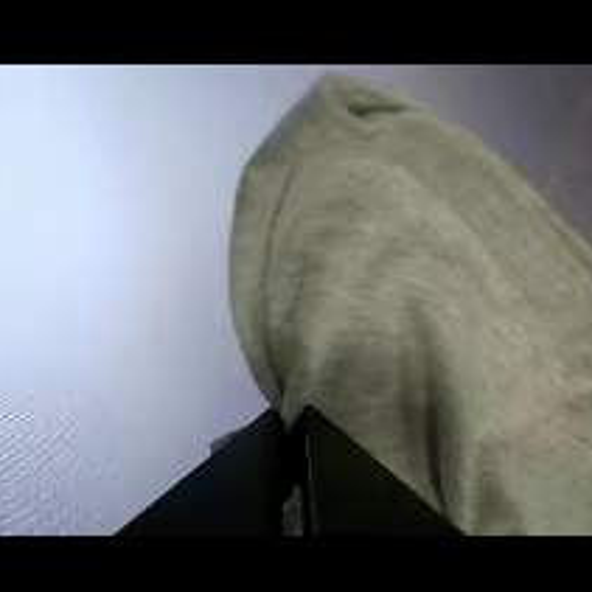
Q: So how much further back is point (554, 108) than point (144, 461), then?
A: 5.9 cm.
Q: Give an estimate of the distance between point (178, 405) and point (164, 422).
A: 0.5 cm.
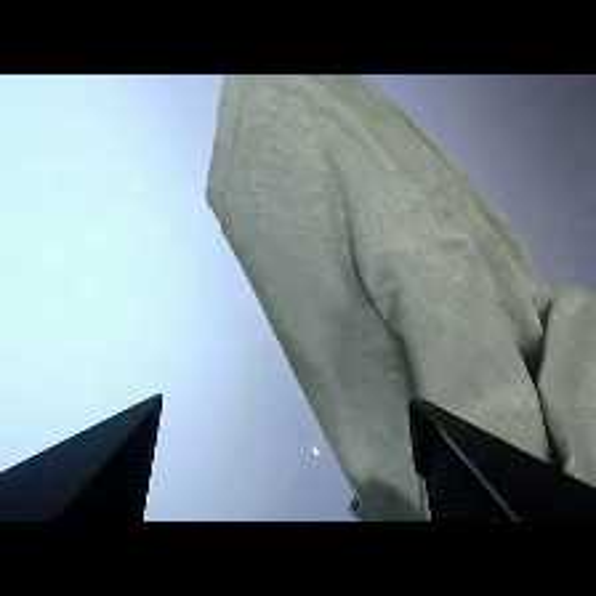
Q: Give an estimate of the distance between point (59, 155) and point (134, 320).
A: 8.6 cm.
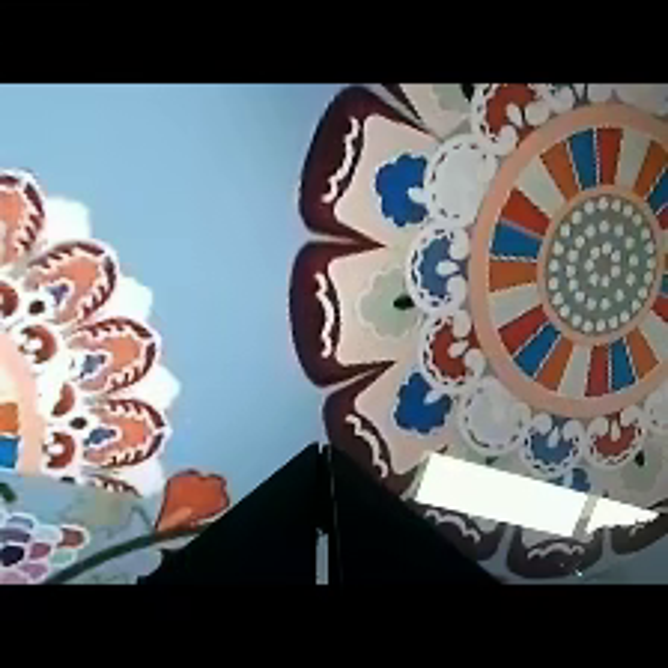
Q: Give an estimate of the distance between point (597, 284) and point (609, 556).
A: 21.0 cm.
